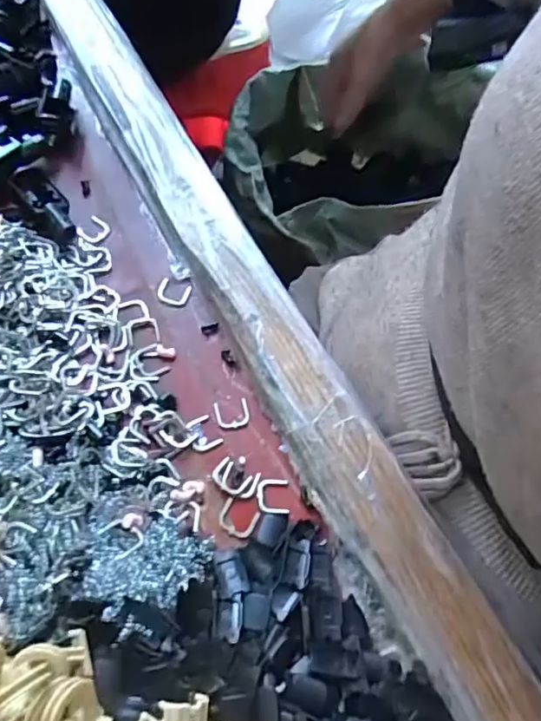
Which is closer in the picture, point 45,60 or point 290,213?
point 45,60

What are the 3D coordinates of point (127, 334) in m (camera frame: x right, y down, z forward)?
(-0.087, -0.015, 0.318)

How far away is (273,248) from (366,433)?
1.187 feet

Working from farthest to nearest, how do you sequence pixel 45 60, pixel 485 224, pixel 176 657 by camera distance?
pixel 45 60 > pixel 176 657 > pixel 485 224

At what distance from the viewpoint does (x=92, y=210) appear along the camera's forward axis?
359mm

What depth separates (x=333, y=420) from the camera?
297mm

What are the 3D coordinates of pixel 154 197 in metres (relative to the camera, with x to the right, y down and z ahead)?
(-0.080, -0.109, 0.363)

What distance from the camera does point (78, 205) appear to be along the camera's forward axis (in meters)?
0.358

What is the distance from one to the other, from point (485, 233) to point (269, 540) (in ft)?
0.563

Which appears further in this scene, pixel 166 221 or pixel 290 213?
pixel 290 213

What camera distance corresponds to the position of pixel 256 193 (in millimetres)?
603

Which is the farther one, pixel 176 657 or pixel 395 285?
pixel 395 285

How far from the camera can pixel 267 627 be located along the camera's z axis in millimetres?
245

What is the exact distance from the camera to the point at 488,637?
0.255 m

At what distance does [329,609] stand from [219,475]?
86 millimetres

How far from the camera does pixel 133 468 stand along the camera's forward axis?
0.900ft

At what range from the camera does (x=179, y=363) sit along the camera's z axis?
1.037 feet

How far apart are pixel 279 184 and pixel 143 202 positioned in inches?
23.37

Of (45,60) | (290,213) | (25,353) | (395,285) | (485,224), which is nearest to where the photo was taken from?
(485,224)

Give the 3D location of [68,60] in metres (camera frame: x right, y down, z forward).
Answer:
(-0.162, -0.236, 0.424)

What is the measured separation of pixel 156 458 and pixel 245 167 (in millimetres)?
454

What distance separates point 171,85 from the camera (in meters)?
0.792

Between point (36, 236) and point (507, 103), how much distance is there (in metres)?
0.269
